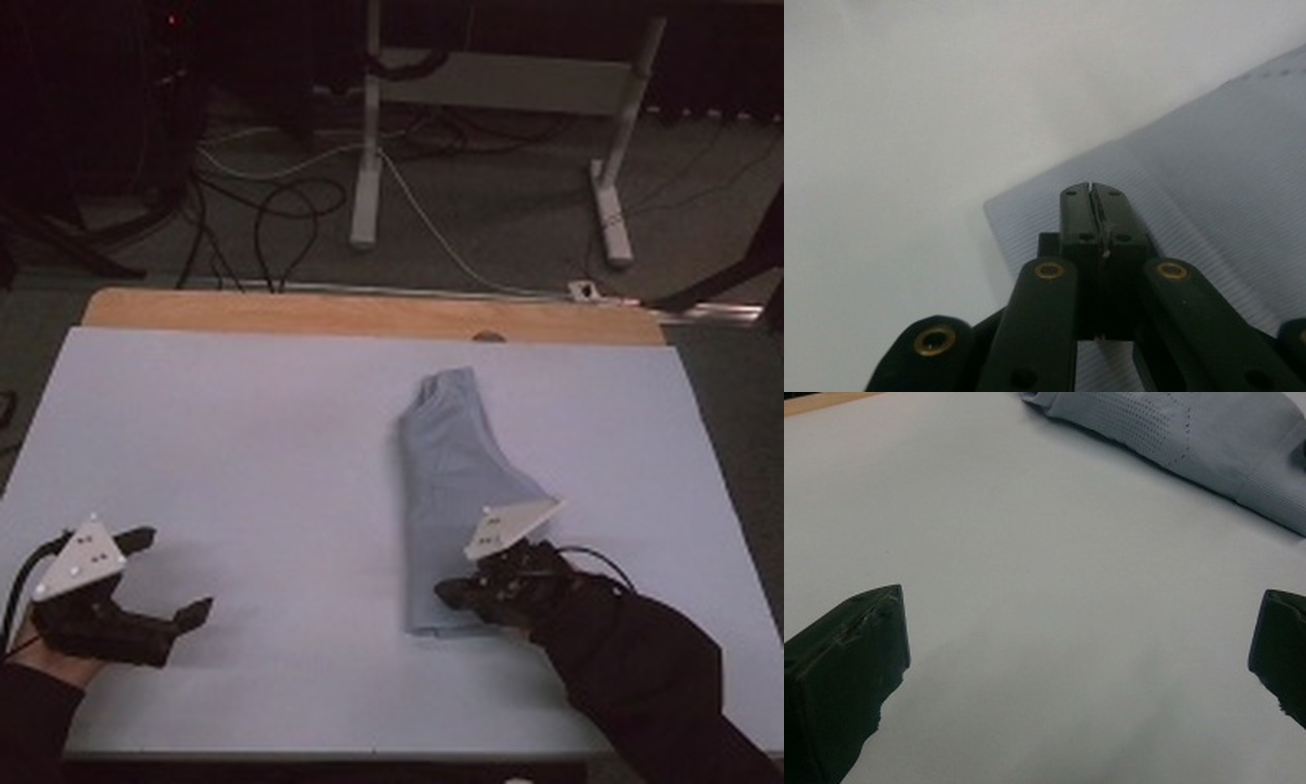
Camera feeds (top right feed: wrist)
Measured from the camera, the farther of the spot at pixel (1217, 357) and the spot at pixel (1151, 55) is the spot at pixel (1151, 55).
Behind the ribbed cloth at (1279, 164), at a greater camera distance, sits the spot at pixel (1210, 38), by 43 millimeters.
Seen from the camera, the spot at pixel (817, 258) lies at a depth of 158 millimeters.
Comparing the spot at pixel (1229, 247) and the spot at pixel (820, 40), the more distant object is the spot at pixel (820, 40).
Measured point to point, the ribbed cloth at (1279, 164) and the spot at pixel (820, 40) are 249 millimeters apart.
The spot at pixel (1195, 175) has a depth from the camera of 143 millimeters.
